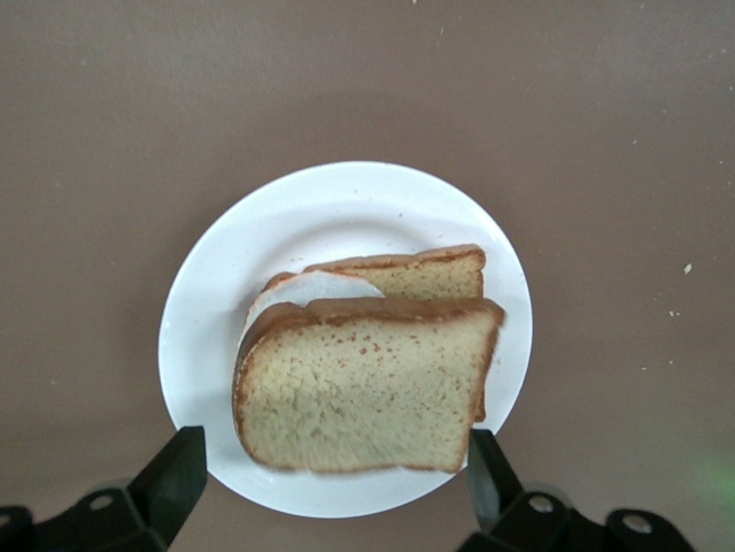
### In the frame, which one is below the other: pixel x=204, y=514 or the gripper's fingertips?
pixel x=204, y=514

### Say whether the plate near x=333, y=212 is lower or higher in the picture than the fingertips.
higher

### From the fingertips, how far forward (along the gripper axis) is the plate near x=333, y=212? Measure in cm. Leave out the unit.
9.7

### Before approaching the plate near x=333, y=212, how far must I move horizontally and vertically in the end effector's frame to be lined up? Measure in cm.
left 0.9; up 8.6

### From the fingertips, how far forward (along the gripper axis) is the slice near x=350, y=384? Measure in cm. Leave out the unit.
5.1

